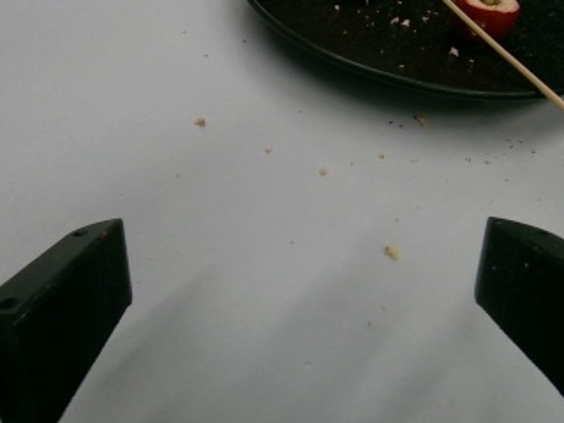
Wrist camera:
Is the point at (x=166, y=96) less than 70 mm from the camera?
No
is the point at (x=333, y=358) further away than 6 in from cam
No
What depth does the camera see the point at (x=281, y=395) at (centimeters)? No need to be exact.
11 cm
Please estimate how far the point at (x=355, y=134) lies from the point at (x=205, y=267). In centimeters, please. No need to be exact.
9 cm
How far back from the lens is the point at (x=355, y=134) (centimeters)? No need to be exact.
17 cm
